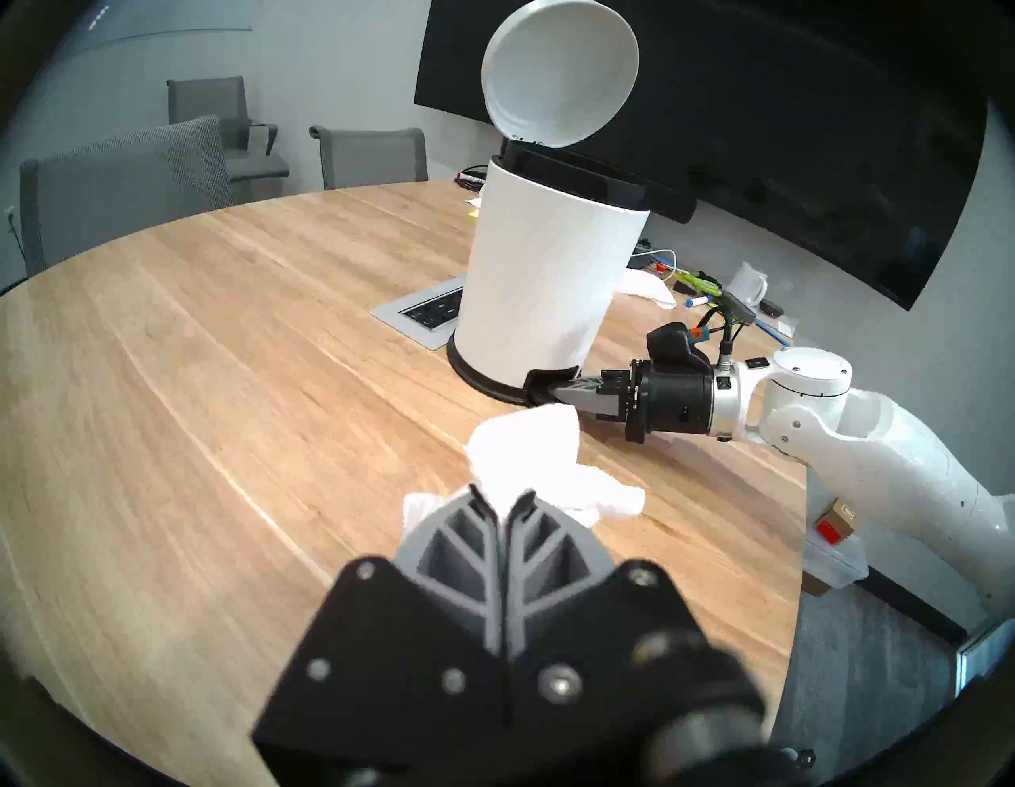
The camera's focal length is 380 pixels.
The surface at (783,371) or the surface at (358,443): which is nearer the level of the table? the surface at (358,443)
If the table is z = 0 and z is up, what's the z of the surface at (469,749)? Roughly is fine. 22 cm
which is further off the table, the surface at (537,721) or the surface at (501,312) the surface at (537,721)
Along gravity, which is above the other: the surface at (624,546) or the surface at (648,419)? the surface at (648,419)
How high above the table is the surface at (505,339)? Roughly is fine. 7 cm
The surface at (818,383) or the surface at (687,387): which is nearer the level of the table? the surface at (687,387)
